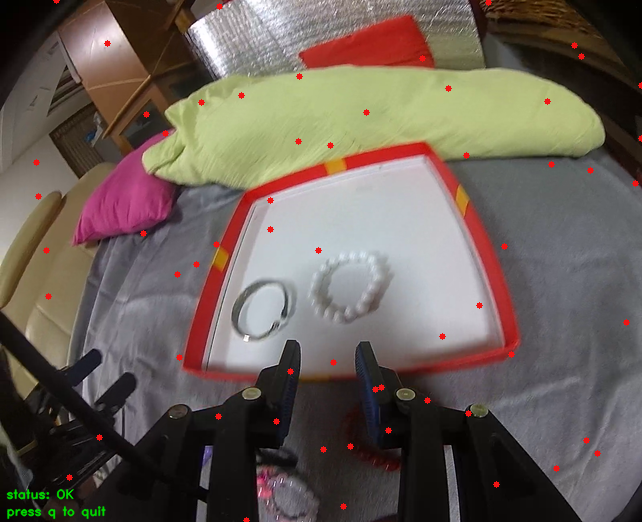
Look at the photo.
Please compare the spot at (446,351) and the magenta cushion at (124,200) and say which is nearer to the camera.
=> The spot at (446,351).
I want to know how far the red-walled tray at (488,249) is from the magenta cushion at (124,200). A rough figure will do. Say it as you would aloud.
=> Seven hundred millimetres.
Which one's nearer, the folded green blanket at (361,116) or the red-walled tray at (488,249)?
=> The red-walled tray.
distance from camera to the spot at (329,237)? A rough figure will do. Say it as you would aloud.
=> Two hundred forty-nine millimetres.
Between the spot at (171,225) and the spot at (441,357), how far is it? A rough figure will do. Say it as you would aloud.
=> Six hundred seventeen millimetres.
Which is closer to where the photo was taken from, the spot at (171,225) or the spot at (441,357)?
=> The spot at (441,357).
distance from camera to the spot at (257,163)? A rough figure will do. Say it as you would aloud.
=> Three hundred fifty-four millimetres.
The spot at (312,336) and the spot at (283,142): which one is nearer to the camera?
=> The spot at (312,336).
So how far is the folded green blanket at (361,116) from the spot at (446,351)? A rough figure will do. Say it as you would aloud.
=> Two hundred ninety-eight millimetres.
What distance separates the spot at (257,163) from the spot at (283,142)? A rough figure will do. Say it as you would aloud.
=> Sixty-one millimetres.
